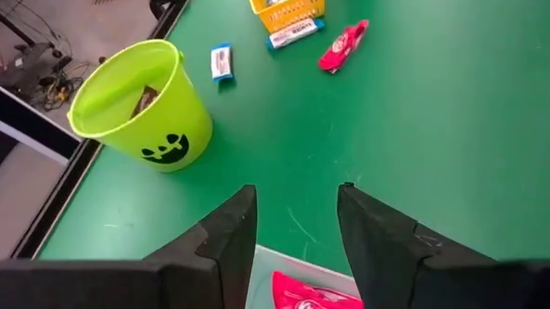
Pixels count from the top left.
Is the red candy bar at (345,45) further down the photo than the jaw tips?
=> no
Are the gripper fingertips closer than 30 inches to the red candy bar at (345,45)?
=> yes
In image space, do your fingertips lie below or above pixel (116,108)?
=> below
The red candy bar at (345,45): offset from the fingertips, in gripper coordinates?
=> right 3.5 inches, up 1.7 inches, forward 12.8 inches
